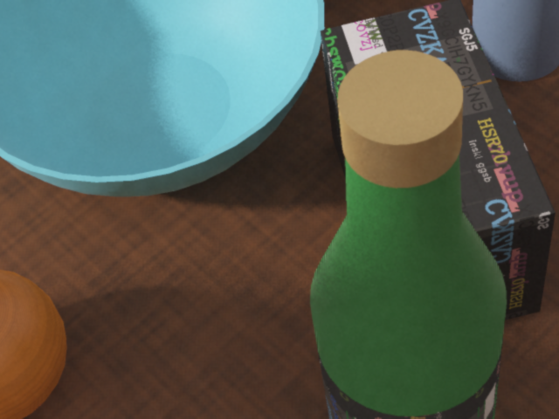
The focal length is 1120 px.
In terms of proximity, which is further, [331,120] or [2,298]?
[331,120]

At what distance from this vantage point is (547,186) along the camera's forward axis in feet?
1.736

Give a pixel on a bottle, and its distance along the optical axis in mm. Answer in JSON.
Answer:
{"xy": [406, 257], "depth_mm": 298}

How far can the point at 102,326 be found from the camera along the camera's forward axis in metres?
0.511

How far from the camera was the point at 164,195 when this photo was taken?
0.551 metres

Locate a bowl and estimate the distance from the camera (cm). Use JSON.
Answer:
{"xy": [130, 85], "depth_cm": 59.1}

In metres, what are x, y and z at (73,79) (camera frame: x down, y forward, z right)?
(-0.069, 0.593, -0.110)

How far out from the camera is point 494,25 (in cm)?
54.2

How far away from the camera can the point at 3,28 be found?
57.3 cm

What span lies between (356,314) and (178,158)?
0.840ft

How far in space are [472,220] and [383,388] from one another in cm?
11.7

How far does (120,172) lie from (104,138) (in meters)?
0.027

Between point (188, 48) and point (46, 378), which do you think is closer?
point (46, 378)

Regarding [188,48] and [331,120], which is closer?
[331,120]

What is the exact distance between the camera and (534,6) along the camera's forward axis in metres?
0.524

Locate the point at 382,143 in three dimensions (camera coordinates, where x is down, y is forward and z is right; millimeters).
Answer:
(-15, 261, 24)

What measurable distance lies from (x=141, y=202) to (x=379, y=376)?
249mm

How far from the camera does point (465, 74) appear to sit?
473 mm

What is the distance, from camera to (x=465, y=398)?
34.5 cm
